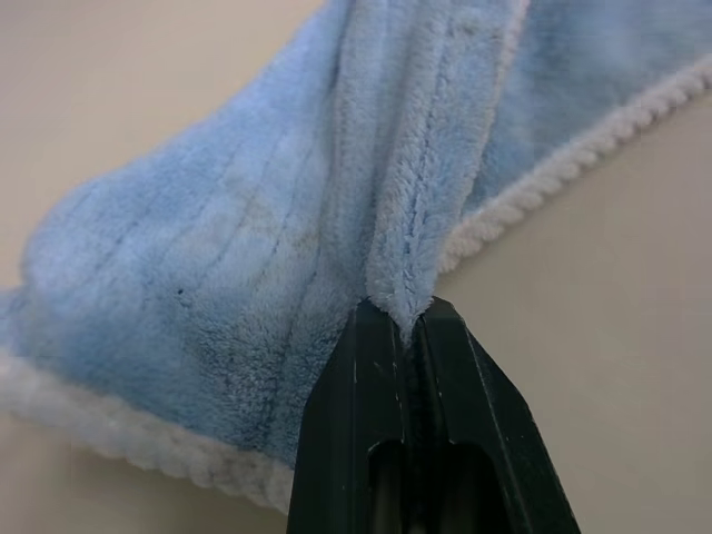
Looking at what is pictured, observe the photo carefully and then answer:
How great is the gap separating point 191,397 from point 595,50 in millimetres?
133

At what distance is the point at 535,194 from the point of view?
10.5cm

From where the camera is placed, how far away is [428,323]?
74mm

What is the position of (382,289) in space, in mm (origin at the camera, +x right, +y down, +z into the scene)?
(5, 4, 80)

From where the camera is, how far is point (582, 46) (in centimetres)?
11.8

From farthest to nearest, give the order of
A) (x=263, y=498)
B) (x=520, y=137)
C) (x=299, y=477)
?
1. (x=520, y=137)
2. (x=263, y=498)
3. (x=299, y=477)

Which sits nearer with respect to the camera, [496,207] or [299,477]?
[299,477]

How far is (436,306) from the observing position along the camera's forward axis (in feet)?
0.26

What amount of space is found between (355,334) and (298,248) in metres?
0.04

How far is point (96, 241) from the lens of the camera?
0.333 ft

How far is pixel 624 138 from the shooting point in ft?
0.37

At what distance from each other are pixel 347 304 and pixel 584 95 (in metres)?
0.08

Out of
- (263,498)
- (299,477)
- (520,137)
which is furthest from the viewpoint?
(520,137)

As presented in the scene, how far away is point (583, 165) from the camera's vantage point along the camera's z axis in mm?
109

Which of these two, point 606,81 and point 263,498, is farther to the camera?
point 606,81

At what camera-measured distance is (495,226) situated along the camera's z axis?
102 mm

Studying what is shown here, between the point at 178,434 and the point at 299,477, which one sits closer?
the point at 299,477

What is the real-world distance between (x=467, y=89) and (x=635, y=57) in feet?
0.17

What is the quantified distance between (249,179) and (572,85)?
8.9cm

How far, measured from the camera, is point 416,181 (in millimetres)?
91

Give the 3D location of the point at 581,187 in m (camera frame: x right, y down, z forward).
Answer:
(0.056, -0.020, 0.110)

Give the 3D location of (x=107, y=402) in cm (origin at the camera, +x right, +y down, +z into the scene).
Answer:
(-5.1, 2.7, 8.8)
